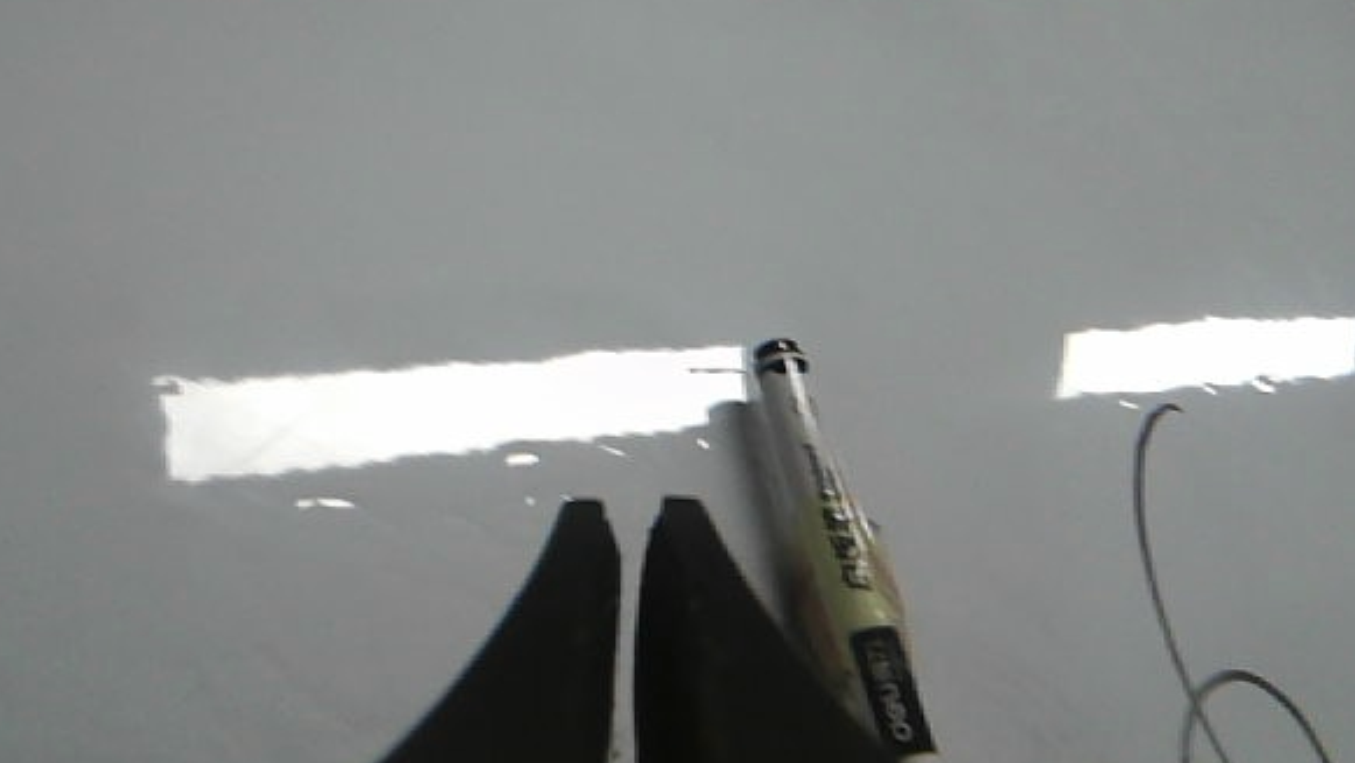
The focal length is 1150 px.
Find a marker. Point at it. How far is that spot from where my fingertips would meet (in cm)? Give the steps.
Where the fingertips would meet: pixel (632, 581), depth ≈ 11.6 cm
Marker: pixel (845, 593), depth ≈ 28.2 cm
Forward = object depth − fingertip depth = 28.2 − 11.6 = 16.6 cm
Right of the fingertips ≈ 5.2 cm
Down from the fingertips ≈ 5.0 cm
Straight-line distance = √(forward² + right² + down²) = √(16.6² + 5.2² + 5.0²) = 18.1 cm
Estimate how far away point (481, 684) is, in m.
0.079
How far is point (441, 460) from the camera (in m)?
0.292
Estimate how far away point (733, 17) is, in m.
0.436
